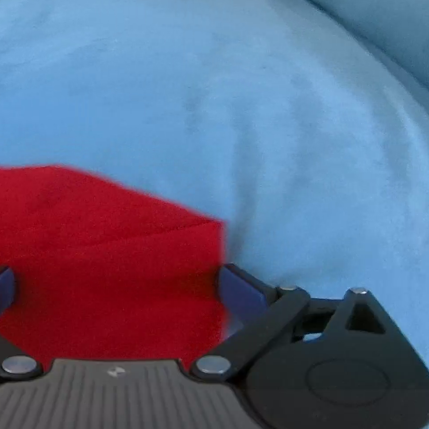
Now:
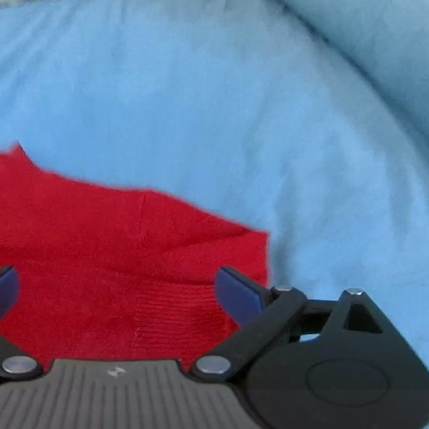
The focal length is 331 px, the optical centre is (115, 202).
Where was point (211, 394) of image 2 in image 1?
on the gripper
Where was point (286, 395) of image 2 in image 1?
on the gripper
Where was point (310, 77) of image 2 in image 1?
[265, 21]
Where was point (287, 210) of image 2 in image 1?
[246, 175]
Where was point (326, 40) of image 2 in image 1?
out of view
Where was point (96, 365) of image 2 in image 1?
on the gripper
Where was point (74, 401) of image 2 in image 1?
on the gripper
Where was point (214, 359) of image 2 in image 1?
on the gripper
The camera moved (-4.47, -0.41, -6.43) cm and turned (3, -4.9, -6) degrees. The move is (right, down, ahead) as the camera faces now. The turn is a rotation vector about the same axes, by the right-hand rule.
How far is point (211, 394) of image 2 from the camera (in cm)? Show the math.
Same point in image 1: it moves with the camera, so can't triangulate
Estimated depth ≈ 5.0 cm
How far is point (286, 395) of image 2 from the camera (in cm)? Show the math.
Same point in image 1: it moves with the camera, so can't triangulate
Estimated depth ≈ 4.6 cm
